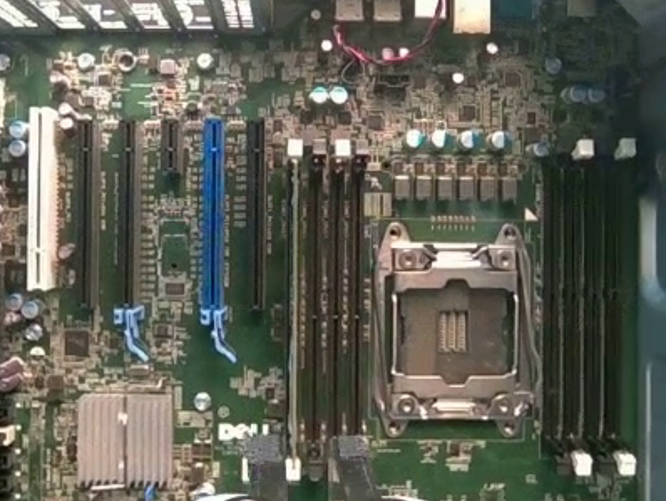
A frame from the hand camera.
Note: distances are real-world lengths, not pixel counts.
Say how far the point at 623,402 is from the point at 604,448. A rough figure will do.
1in
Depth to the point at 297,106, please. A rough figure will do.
13in
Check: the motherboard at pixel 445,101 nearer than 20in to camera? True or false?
True
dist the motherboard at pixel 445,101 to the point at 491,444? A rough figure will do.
7in
